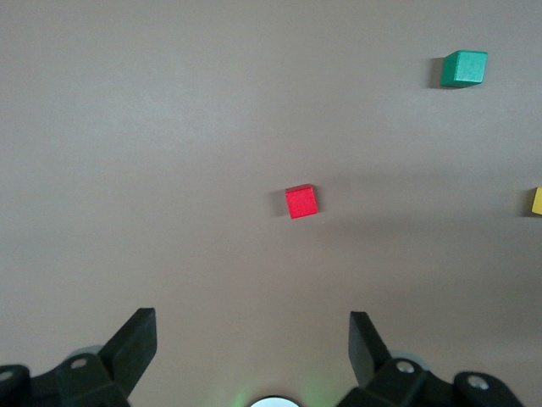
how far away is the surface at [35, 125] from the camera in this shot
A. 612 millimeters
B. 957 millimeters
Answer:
A
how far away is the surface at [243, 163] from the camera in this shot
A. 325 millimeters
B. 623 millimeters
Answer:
B
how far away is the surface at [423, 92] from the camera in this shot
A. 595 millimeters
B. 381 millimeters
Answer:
A
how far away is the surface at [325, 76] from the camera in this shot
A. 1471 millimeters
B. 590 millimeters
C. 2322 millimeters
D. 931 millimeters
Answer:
B
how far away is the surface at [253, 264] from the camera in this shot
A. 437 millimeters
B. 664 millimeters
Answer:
B
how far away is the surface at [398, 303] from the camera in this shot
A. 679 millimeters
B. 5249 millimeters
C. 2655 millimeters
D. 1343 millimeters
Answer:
A
